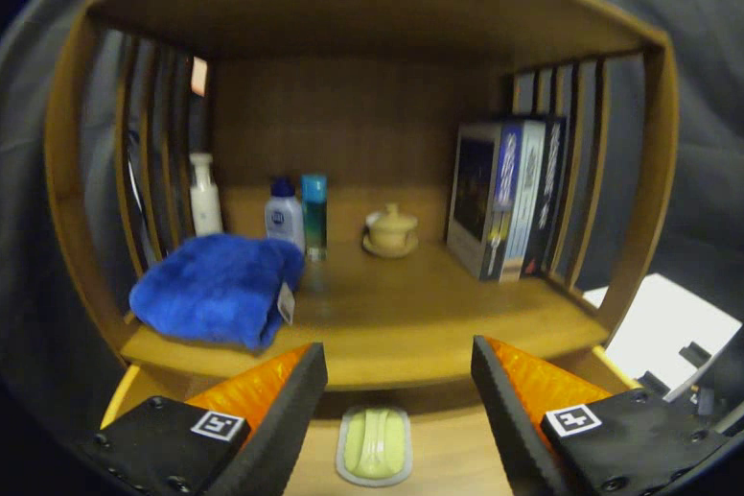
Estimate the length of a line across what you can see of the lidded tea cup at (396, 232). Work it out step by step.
Physical span ≈ 8.4 cm
Edge pixels: (363, 232), (416, 232)
Span in the image = 416 - 363 = 53 px
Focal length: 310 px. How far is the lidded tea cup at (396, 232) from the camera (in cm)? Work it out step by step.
Distance = focal length × physical span / span in the image = 310 × 8.4 / 53 = 49.1 cm
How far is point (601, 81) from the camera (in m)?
0.30
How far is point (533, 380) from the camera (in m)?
0.10
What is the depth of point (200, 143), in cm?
42.1
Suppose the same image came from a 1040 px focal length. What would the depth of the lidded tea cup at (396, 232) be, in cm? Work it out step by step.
Distance = focal length × physical span / span in the image = 1040 × 8.4 / 53 = 164.8 cm
